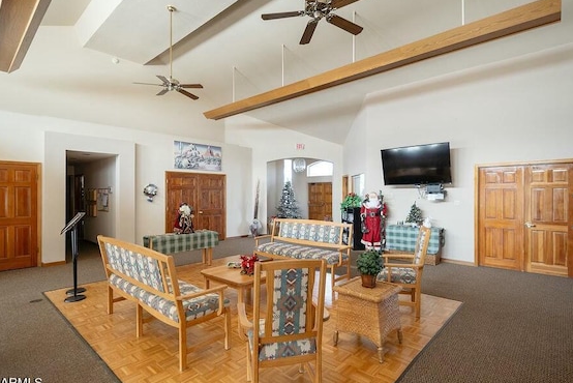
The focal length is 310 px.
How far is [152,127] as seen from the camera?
8.06m

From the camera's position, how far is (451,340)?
9.84 feet

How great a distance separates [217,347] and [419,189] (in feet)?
17.2

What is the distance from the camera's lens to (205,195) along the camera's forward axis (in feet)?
30.0

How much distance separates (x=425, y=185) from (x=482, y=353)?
4110 millimetres

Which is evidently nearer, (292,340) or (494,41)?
(292,340)

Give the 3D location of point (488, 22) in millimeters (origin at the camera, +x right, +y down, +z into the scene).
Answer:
(2242, -1876, 3317)

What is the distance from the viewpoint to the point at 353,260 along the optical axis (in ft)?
21.1

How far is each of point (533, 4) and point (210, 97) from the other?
7.59 meters

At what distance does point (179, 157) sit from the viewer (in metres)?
8.55

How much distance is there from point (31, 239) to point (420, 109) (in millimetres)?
8214

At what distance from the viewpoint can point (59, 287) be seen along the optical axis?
486 cm

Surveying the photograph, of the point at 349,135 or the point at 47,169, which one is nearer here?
the point at 47,169

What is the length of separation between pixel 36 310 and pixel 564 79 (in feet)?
27.3

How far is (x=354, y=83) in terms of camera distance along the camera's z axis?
6929 mm

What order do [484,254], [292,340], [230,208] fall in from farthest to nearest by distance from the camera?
[230,208] > [484,254] > [292,340]

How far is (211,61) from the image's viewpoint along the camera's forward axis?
264 inches

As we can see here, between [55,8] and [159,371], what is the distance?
5.86 metres

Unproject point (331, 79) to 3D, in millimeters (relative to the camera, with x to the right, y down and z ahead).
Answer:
(745, -1856, 5056)

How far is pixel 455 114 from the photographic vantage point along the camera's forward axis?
6.04 metres

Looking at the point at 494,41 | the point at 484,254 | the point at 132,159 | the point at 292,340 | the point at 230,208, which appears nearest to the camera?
the point at 292,340

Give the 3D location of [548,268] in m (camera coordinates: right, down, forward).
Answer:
(4.52, 1.32, 5.26)

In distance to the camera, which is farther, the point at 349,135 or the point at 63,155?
the point at 349,135
